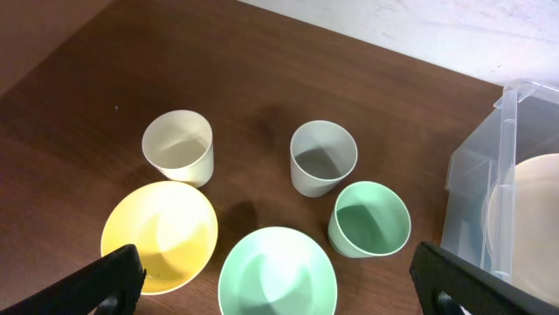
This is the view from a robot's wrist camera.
the container at (533, 127) L/R: right
the yellow bowl at (162, 220) depth estimate (millimeters): 352
the yellow bowl at (162, 220) left/right of gripper: left
